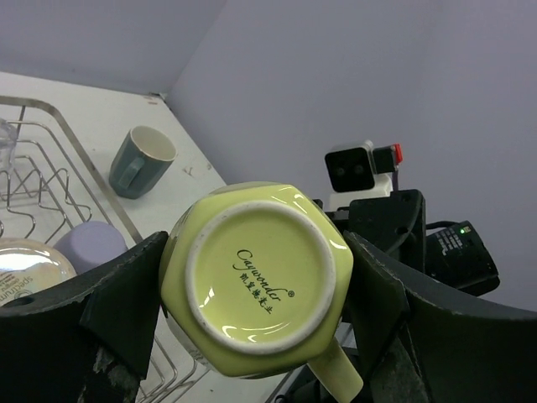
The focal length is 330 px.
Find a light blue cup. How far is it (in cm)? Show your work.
Location: (146, 153)
Endpoints: (119, 150), (160, 177)
Size in pixels = √((160 − 119)² + (177 − 150)²) = 49 px
Real size ≈ 7.5 cm
Distance from the camera = focal length × real size / size in pixels = 330 × 7.5 / 49 = 50.5 cm
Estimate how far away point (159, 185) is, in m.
0.644
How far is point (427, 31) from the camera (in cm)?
61.1
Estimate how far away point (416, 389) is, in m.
0.082
